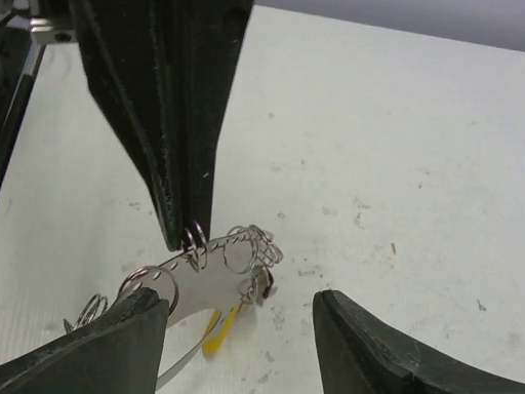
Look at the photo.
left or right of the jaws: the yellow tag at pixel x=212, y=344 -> Left
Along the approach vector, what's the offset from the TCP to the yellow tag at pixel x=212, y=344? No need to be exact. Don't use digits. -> Seven centimetres
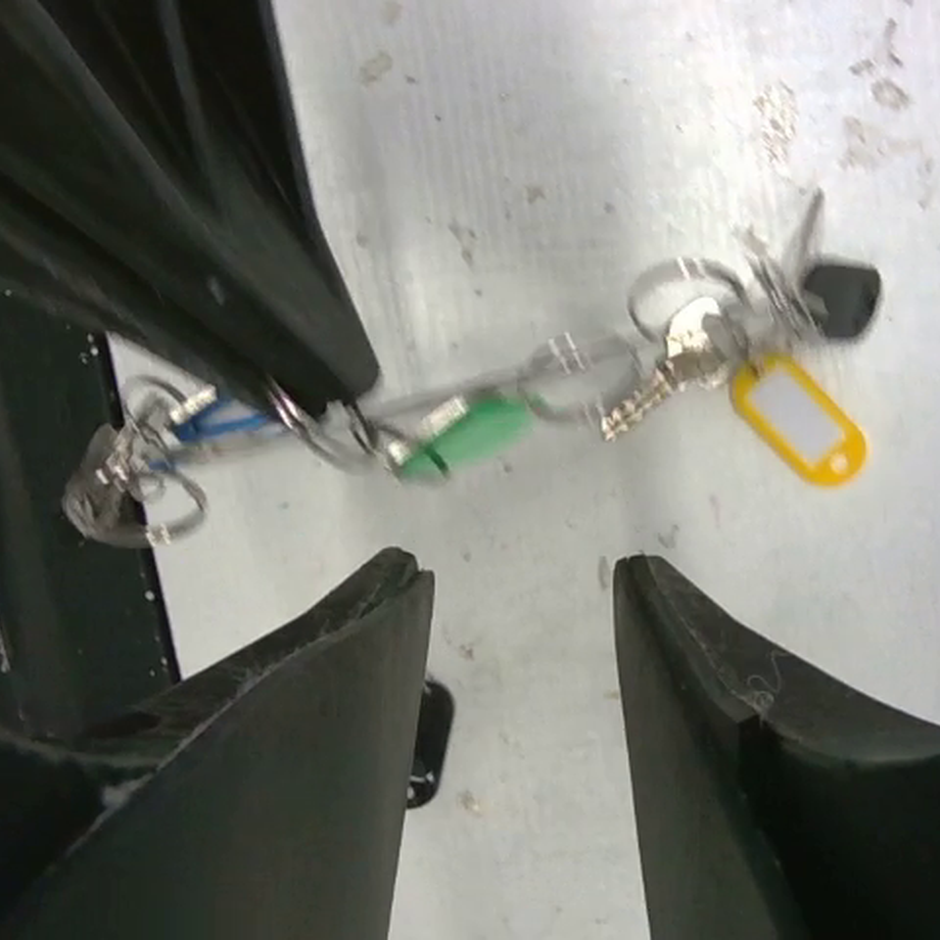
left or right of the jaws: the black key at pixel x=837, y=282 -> Right
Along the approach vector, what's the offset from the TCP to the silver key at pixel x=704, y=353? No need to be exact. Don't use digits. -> Eleven centimetres
